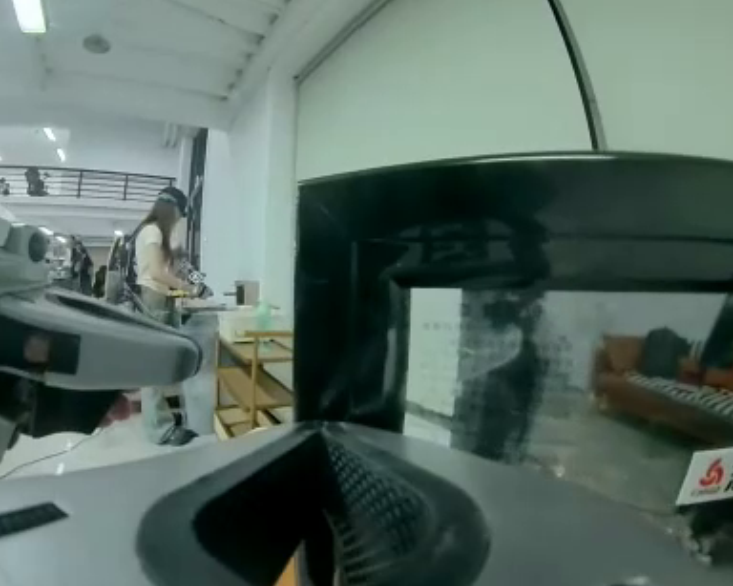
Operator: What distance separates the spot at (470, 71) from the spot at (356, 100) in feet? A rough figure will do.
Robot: 2
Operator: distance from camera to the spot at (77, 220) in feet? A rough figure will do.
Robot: 14
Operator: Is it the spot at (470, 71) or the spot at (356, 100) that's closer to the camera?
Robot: spot at (470, 71)
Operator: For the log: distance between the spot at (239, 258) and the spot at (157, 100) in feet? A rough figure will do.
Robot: 6
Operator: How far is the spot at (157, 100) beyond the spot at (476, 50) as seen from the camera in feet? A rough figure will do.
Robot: 3
